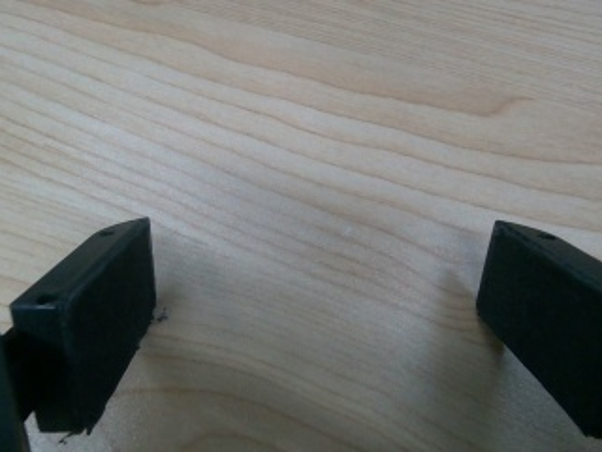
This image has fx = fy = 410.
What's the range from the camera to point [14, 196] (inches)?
4.4 inches
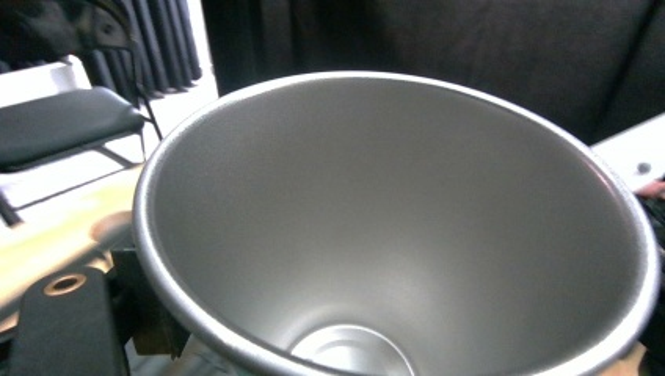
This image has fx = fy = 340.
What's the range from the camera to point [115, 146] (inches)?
66.2 inches
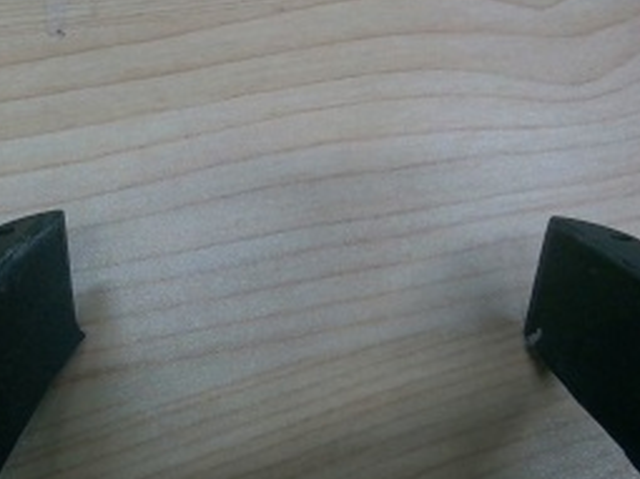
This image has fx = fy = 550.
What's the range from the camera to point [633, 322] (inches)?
3.0 inches
